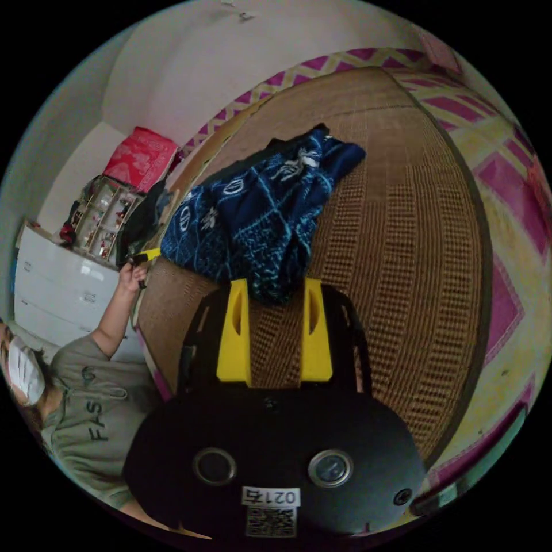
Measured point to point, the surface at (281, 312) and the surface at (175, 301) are 32 cm apart.
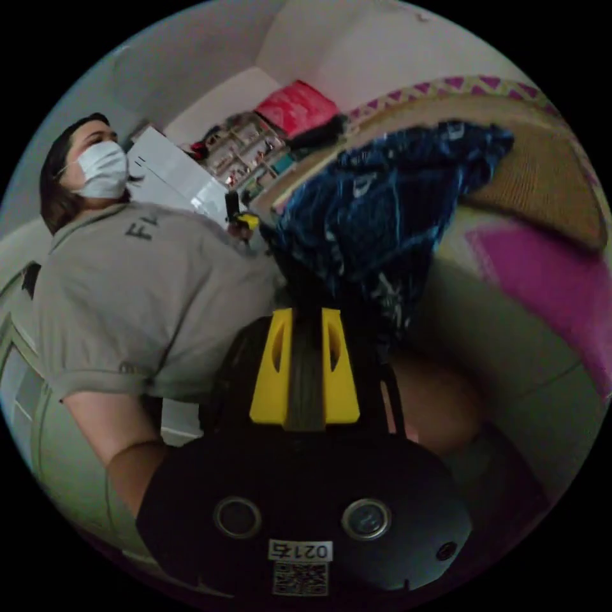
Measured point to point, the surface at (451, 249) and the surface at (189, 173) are 300 cm apart.
